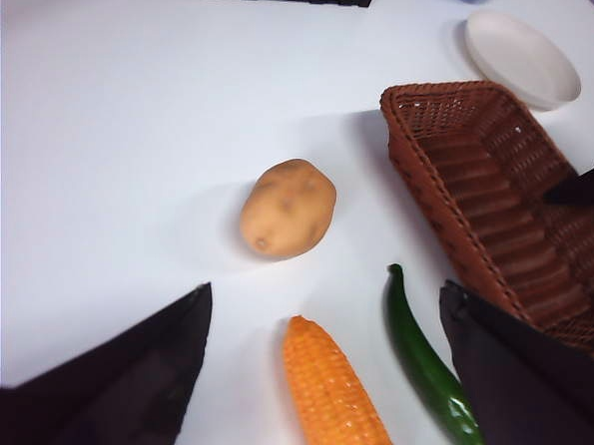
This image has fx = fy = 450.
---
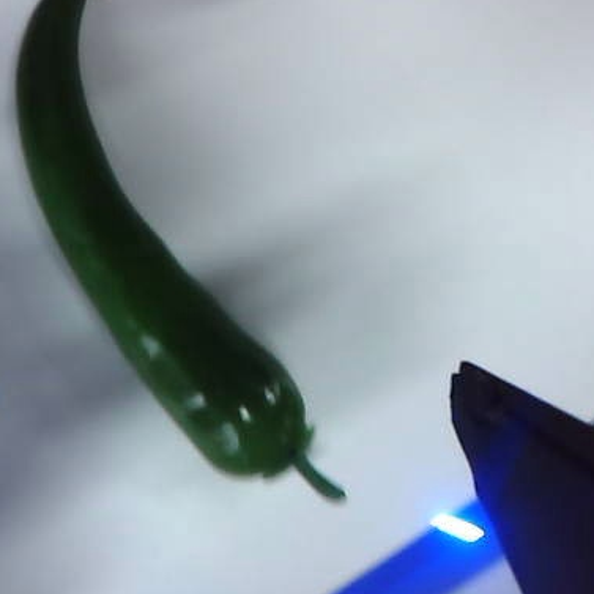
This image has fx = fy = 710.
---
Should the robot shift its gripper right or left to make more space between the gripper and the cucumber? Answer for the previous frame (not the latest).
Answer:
Left
